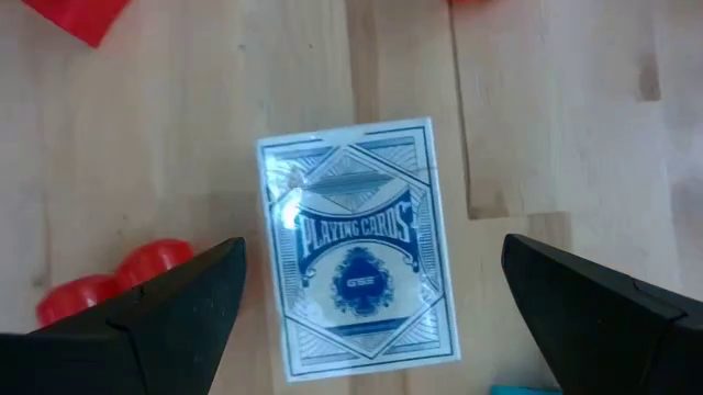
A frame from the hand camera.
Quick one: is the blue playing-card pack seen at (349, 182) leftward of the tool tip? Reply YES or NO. YES
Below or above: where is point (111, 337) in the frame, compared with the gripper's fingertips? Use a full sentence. Point (111, 337) appears below the gripper's fingertips in the frame.
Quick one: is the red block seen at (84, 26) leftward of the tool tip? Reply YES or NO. YES
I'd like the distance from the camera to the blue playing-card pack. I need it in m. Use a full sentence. As far as I can tell, the blue playing-card pack is 0.13 m from the camera.
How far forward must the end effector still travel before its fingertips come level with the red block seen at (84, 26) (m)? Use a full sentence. Along where the gripper points, the separation between its tips and the red block seen at (84, 26) is 0.06 m.
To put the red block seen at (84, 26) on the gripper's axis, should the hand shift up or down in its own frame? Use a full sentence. In the end effector's frame, pointing straight at the red block seen at (84, 26) requires the gripper to move up.
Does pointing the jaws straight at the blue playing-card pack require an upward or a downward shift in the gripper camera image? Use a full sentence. In the wrist camera frame, the gripper points at the blue playing-card pack by going up.
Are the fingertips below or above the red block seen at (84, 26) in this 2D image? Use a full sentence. The fingertips appear below the red block seen at (84, 26) in the 2D image.
